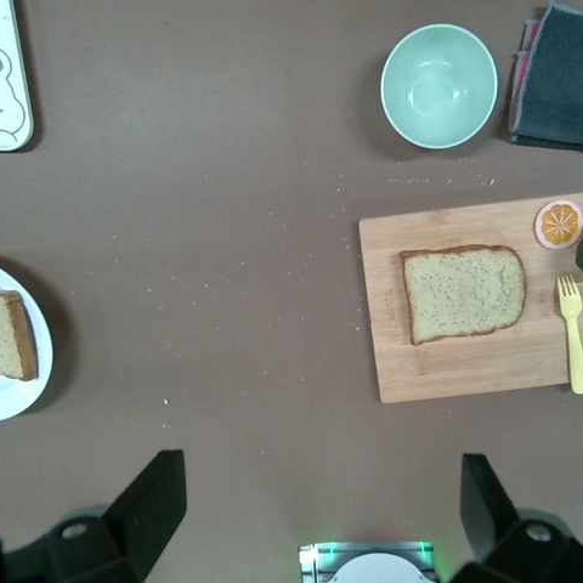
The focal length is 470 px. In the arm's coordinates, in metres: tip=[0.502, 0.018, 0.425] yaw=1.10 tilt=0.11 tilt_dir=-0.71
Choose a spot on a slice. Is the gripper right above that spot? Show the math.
Slice: at (465, 290)
Where the gripper would land: (355, 266)
Gap right in the picture ≈ 0.130 m
Gap up in the picture ≈ -0.025 m
Picture right, in the arm's axes = (cos(yaw), sin(yaw)) = (cos(1.10), sin(1.10)) = (0.454, 0.891)
Picture up, in the arm's axes = (-sin(yaw), cos(yaw)) = (-0.891, 0.454)
Move = gap right × picture right + gap up × picture up = 0.130 × (0.454, 0.891) + (-0.025) × (-0.891, 0.454) = (0.081, 0.104) m
Goal = tip + move = (0.502, 0.018) + (0.081, 0.104) = (0.583, 0.122) m
Distance to move = √(0.081² + 0.104²) = 0.132 m
Lined up (within 0.02 m)? 0.132 ≥ 0.02, so no
